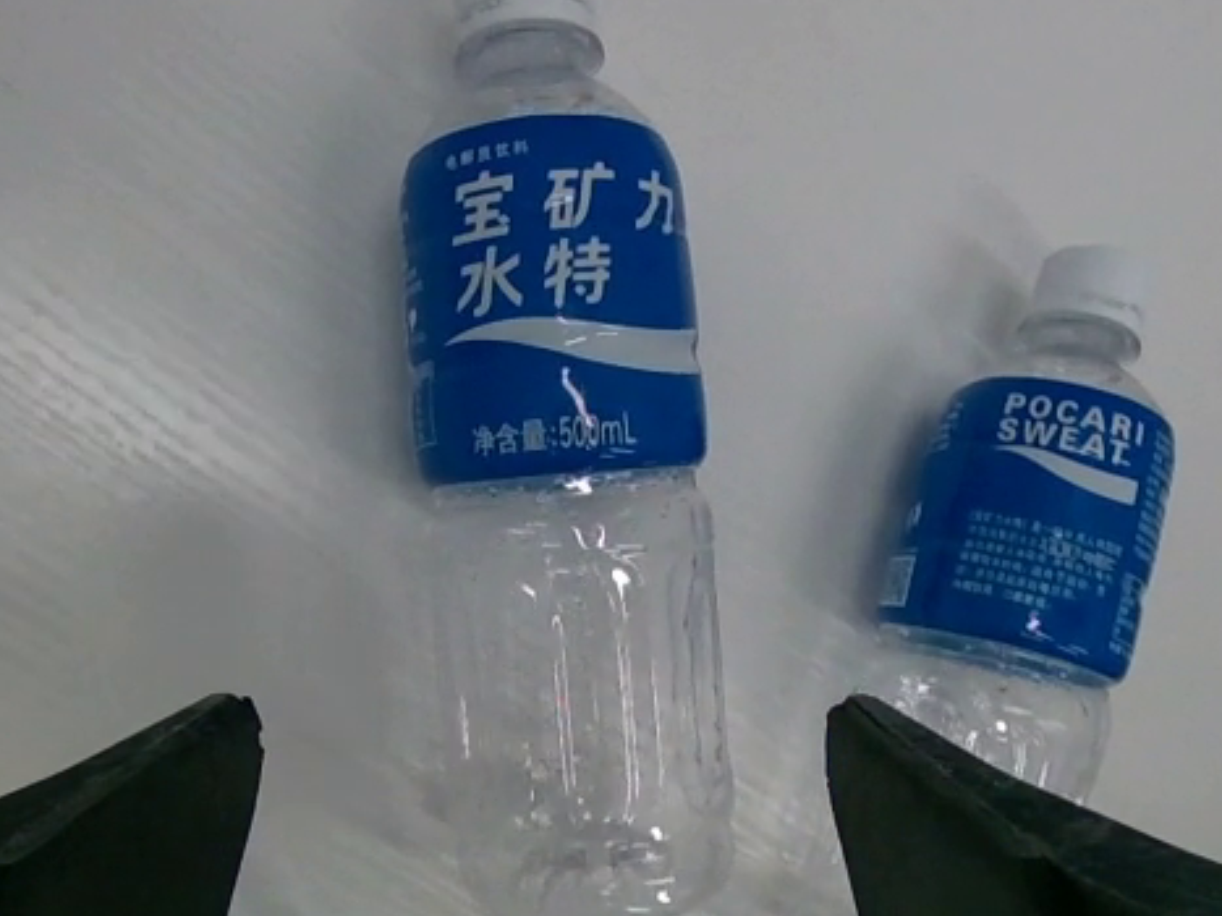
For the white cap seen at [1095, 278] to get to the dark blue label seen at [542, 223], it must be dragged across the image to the left.
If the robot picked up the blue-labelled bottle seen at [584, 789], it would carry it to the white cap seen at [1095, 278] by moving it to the right in the frame.
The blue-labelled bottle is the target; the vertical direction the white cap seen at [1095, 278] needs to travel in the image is down.
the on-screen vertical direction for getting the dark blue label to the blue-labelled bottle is down
